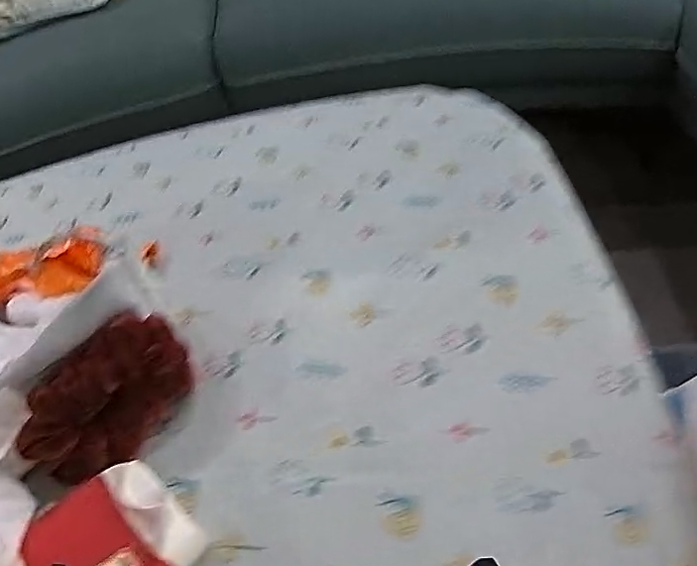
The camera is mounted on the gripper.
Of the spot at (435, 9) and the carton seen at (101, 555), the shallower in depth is the carton seen at (101, 555).
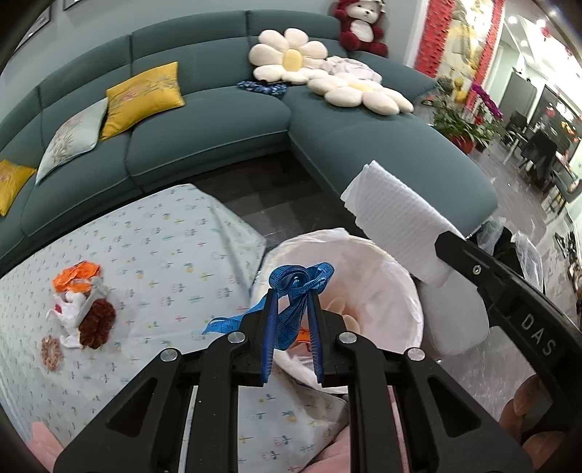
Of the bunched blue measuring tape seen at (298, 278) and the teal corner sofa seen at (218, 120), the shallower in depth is the bunched blue measuring tape.
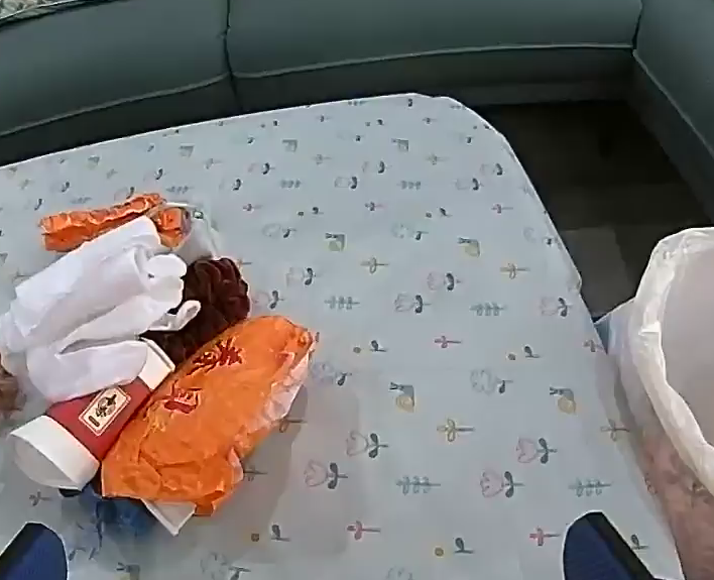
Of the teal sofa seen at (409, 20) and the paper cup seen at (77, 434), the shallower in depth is the paper cup.
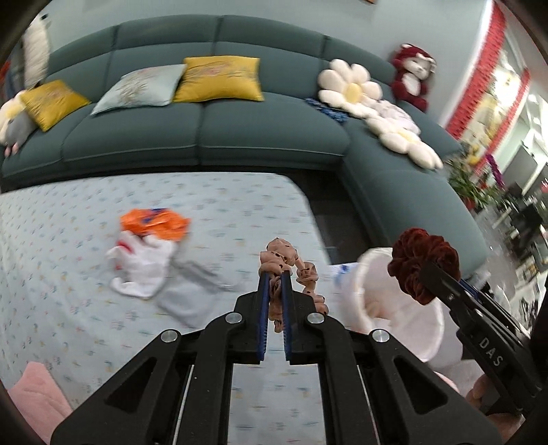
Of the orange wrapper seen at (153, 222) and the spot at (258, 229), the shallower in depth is the orange wrapper seen at (153, 222).
